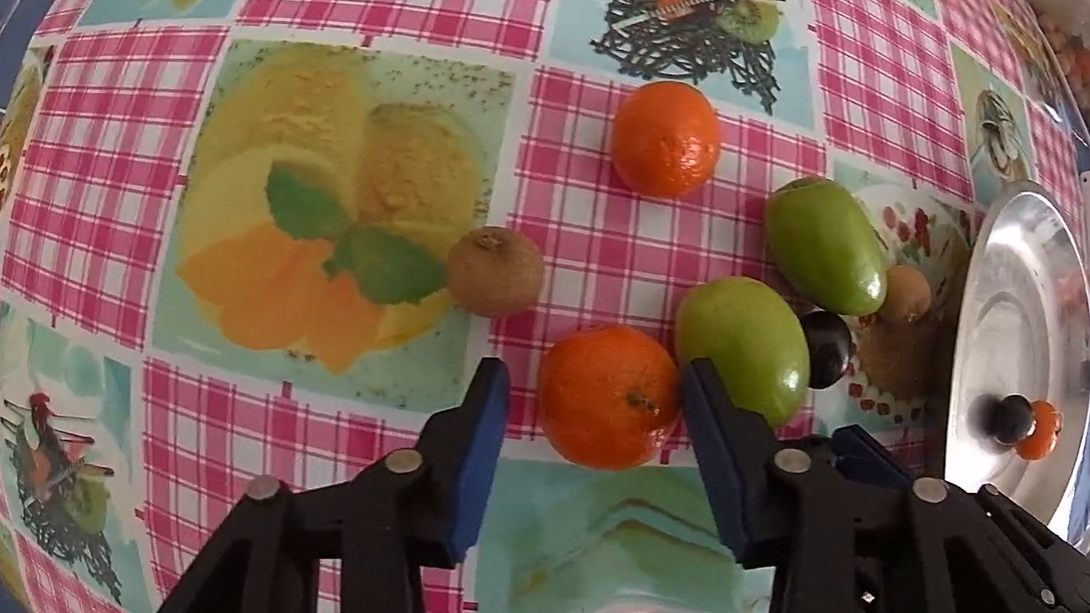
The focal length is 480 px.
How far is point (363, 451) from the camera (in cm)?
12.4
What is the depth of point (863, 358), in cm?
17.3
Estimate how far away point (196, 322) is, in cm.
11.6
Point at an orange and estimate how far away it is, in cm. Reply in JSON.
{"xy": [609, 386], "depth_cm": 11.5}
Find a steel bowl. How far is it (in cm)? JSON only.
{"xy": [999, 330], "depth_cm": 20.3}
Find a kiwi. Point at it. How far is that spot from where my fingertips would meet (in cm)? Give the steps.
Where the fingertips would meet: at (591, 374), depth ≈ 13.1 cm
Kiwi: at (492, 263), depth ≈ 12.2 cm
Forward = object depth - fingertip depth = 12.2 - 13.1 = -0.9 cm
Right of the fingertips ≈ -2.5 cm
Down from the fingertips ≈ -3.1 cm
Distance = √(forward² + right² + down²) = √((-0.9)² + (-2.5)² + (-3.1)²) = 4.1 cm
